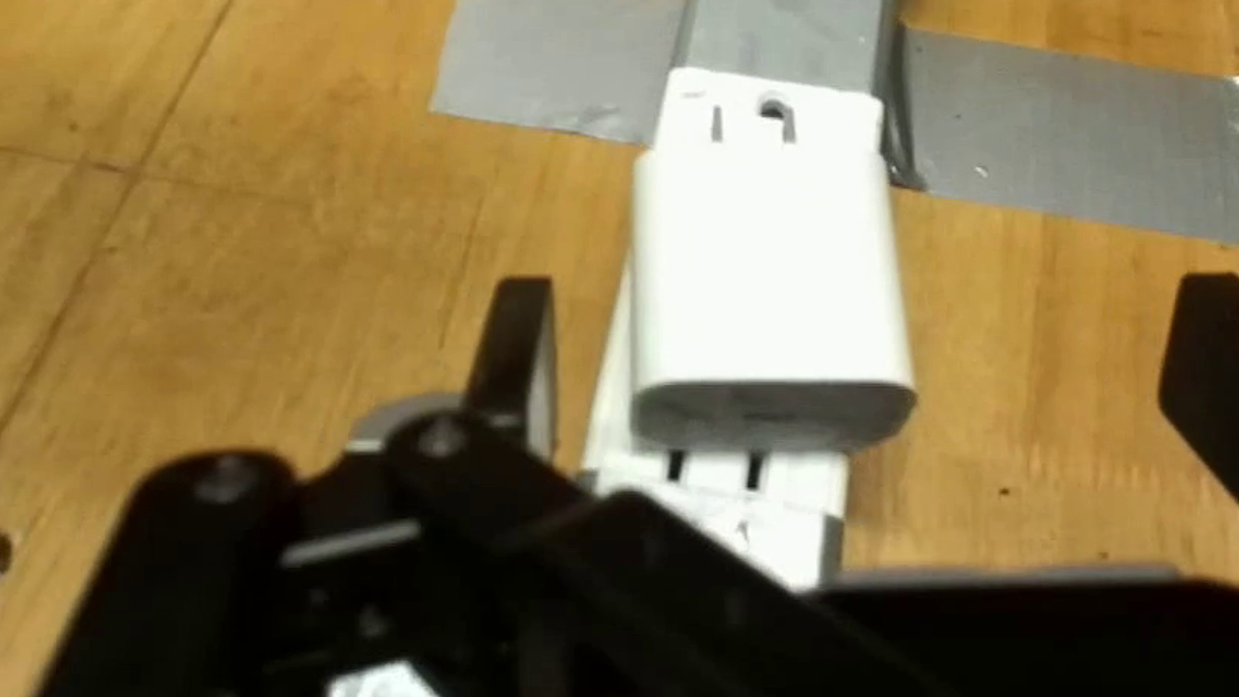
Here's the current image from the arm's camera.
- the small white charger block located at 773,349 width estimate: 43 mm
